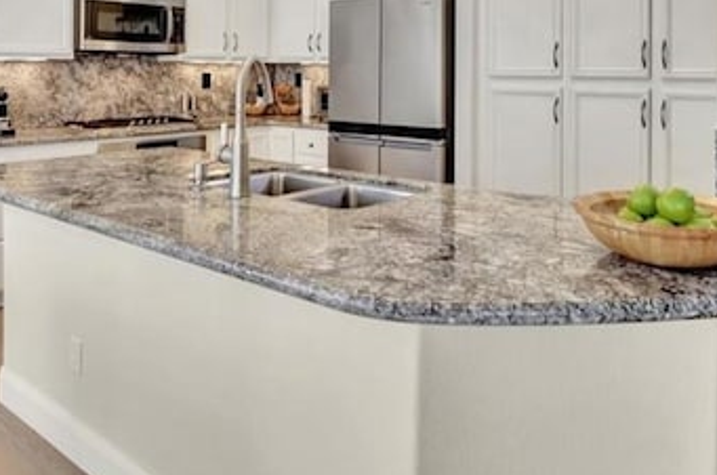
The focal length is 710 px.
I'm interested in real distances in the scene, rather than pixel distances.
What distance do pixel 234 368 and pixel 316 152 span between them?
11.0 ft

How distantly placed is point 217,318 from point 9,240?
1.26m

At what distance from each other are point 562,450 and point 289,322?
2.03 feet

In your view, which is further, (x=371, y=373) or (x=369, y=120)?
(x=369, y=120)

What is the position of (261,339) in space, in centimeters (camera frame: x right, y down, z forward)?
(-22, 23, 167)

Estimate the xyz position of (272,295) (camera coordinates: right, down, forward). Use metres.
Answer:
(-0.19, 0.12, 1.63)

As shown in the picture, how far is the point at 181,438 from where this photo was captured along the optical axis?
6.48ft

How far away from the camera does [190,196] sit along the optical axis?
2.05 meters

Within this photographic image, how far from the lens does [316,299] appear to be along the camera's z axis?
1215mm

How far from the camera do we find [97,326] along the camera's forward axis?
7.34 feet

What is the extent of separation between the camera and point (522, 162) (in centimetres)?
395

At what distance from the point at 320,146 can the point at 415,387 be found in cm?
372

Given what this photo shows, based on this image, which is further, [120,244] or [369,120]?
[369,120]

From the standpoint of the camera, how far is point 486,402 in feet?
4.57

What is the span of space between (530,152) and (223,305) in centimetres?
258

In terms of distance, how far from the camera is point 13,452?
2.48 m

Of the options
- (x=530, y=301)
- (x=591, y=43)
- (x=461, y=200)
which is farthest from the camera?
(x=591, y=43)

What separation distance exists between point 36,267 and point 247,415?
116 centimetres

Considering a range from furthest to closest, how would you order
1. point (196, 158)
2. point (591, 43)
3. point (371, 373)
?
point (591, 43) > point (196, 158) > point (371, 373)

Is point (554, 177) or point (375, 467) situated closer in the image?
point (375, 467)

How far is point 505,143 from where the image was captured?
4.00m

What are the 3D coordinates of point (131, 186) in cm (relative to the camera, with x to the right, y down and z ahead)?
(-69, -16, 222)

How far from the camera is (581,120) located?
3.70 metres
